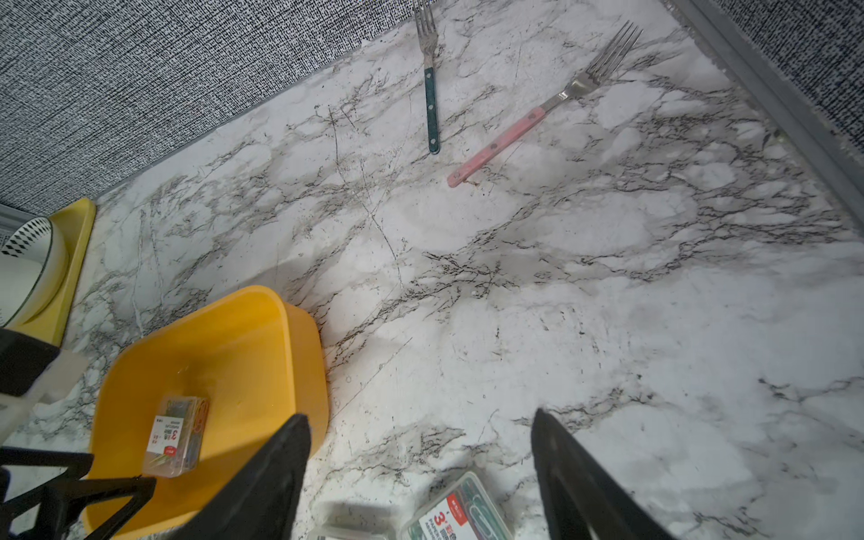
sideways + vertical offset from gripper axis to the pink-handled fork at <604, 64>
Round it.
You'd move 19 cm to the right and 12 cm up.
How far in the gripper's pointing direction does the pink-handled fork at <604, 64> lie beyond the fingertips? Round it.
It's 31 cm.
